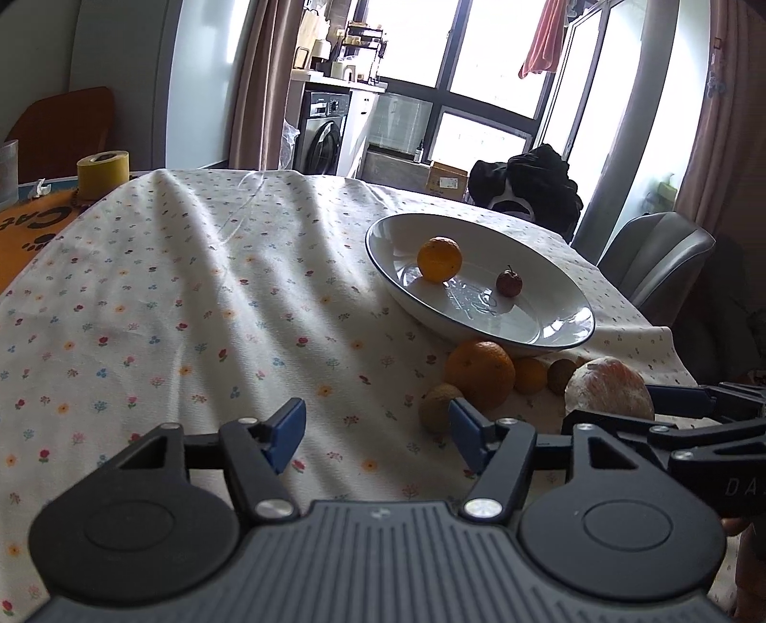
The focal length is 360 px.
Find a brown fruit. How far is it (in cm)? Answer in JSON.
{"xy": [438, 408], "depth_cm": 17.5}
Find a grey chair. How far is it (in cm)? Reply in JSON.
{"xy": [656, 259], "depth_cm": 89.8}
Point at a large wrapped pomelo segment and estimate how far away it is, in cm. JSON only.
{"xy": [608, 388], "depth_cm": 14.9}
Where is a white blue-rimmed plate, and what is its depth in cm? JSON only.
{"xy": [551, 316], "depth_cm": 29.2}
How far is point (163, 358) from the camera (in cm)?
17.8
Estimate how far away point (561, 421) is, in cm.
20.9
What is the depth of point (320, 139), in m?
1.64
